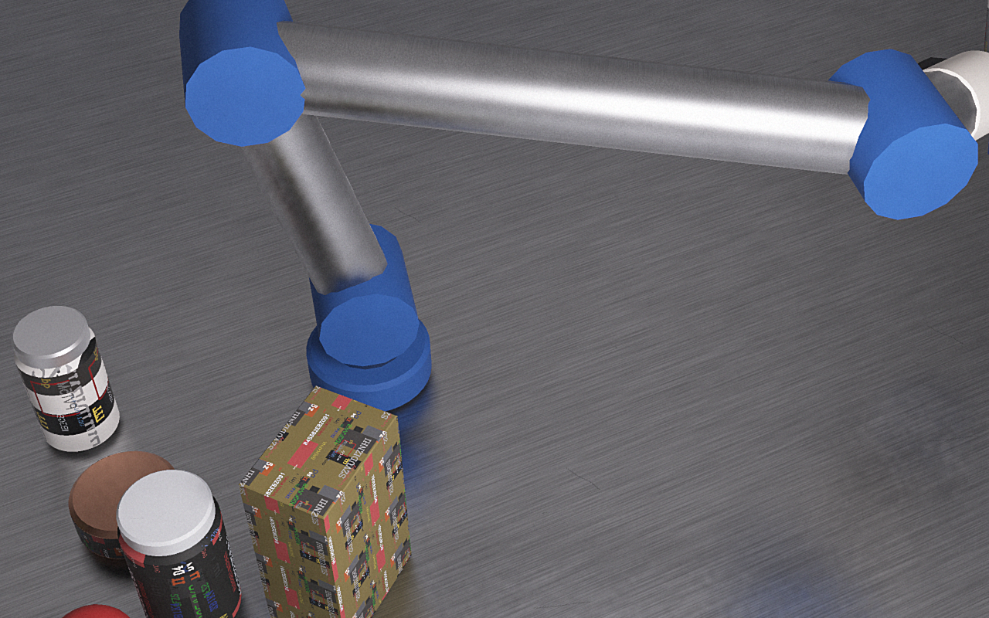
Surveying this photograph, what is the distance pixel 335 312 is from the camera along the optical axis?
1078 millimetres

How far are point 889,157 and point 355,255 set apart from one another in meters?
0.41

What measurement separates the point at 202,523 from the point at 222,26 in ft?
1.10

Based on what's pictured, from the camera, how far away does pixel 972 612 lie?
39.85 inches

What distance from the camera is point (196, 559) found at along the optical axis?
940 millimetres

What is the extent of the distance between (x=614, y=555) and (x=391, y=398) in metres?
0.23

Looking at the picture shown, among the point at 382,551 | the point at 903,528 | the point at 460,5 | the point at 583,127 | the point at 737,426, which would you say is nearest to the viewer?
the point at 583,127

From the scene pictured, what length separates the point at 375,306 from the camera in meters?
1.08

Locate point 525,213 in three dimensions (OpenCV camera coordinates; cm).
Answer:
(3.0, -9.3, 134.0)

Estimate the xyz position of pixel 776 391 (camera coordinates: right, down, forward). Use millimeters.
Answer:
(240, 70, 1170)

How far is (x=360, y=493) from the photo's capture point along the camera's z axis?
92.3 cm

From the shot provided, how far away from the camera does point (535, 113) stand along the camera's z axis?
0.93 metres

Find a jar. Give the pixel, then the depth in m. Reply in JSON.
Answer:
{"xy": [178, 548], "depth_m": 0.926}

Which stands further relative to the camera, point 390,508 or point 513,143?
point 513,143

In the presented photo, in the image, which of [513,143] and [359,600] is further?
[513,143]

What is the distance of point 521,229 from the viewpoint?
4.340 feet

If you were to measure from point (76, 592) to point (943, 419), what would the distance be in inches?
27.93

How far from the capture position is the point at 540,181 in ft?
4.51
